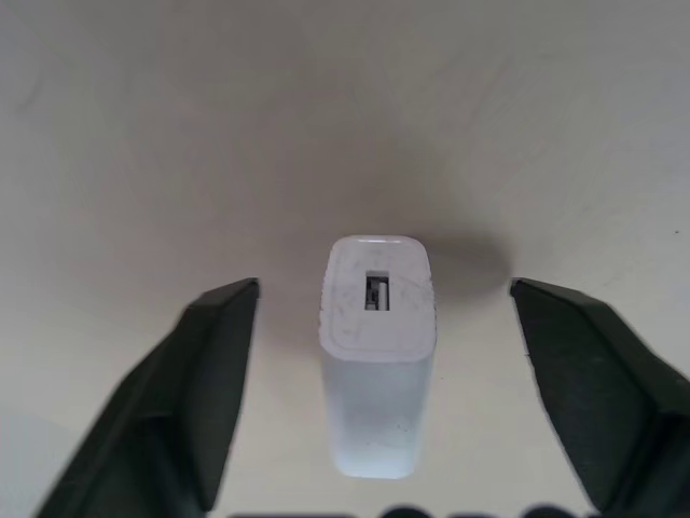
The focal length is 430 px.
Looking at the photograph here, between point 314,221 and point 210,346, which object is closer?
point 210,346

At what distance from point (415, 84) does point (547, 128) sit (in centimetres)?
2.8

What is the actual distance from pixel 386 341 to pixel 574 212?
0.174 ft

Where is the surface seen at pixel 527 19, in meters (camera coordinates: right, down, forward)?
(0.031, -0.040, 0.071)

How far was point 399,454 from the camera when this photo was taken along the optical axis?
0.097m

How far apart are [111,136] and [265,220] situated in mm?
36

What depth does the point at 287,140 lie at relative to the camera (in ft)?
0.284

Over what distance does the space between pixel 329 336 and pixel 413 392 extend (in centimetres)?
2.0

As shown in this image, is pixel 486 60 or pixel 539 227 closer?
pixel 486 60

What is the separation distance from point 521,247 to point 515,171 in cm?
2.0

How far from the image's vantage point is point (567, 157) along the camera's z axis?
0.287 feet

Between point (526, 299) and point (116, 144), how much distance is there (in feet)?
0.305

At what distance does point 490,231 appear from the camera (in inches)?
3.88

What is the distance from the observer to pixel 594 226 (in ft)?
0.320

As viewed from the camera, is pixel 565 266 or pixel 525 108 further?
pixel 565 266

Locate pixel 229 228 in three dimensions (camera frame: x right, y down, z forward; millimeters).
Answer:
(-27, -7, 101)

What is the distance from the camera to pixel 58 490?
0.176 feet

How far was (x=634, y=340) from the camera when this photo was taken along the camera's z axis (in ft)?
0.228

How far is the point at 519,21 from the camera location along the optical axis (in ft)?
0.234

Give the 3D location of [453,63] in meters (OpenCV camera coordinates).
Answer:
(0.019, -0.035, 0.076)

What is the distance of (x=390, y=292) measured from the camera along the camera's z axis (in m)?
0.087
